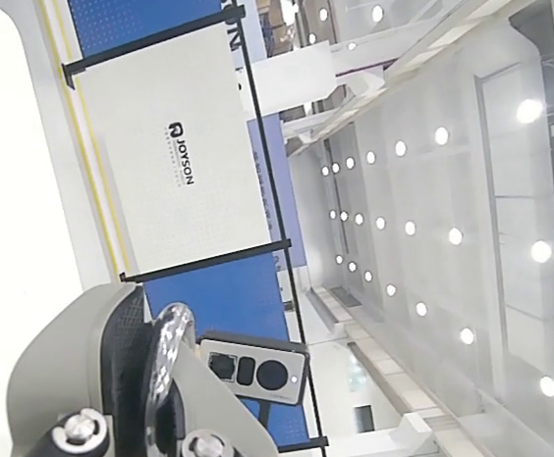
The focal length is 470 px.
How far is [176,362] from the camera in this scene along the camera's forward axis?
4.36 inches

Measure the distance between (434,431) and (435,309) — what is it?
1.672m

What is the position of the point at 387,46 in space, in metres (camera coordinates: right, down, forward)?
(1.219, -2.062, 6.394)

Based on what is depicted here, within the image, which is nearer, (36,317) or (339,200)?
(36,317)

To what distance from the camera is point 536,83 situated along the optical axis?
5258mm

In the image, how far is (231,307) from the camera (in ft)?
9.757

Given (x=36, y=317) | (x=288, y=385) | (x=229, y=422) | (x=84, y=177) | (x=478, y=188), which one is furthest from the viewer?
(x=478, y=188)

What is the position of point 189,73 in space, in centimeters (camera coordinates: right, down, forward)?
(-49.6, -86.6, 281.2)

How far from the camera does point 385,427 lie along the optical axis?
685.7 cm

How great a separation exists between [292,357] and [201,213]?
265.8 cm

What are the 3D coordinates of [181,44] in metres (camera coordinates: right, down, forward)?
(-0.535, -1.014, 2.797)

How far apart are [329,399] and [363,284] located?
6.632 ft

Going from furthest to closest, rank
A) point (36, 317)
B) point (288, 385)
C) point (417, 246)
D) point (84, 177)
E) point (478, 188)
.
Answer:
point (417, 246) > point (478, 188) > point (84, 177) > point (36, 317) > point (288, 385)

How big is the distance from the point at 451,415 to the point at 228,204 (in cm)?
532.6

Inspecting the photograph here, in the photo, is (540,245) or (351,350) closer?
(540,245)

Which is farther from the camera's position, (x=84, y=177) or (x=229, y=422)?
(x=84, y=177)

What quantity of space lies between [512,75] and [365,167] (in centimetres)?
269.4

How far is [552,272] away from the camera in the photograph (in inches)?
207.74

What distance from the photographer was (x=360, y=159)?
798.4 cm

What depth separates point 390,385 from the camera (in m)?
7.013

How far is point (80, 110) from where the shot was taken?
9.269ft

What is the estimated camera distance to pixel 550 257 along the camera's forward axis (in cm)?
528.4

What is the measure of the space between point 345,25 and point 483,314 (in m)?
4.242
